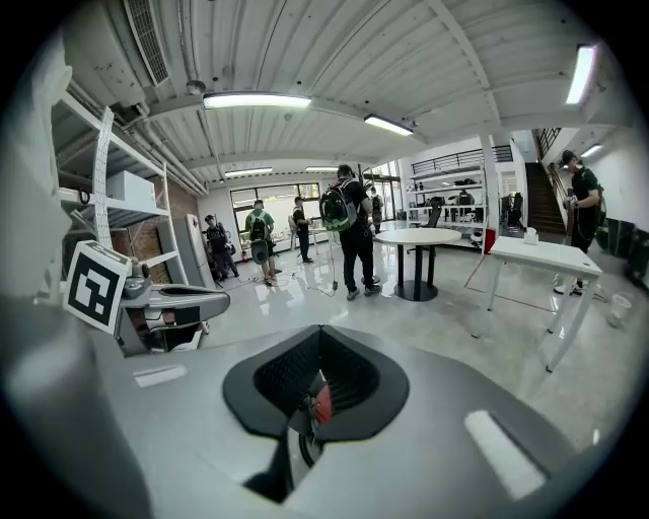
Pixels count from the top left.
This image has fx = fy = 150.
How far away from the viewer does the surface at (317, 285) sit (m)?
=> ~2.413 m.
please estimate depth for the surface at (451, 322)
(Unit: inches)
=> ~42.6 in.
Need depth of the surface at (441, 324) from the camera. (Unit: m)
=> ~1.104 m.
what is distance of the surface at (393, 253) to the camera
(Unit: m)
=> ~3.290 m.
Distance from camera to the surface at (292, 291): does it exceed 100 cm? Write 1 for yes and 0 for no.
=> 1
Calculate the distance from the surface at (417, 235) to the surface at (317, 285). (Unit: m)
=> ~1.590 m.
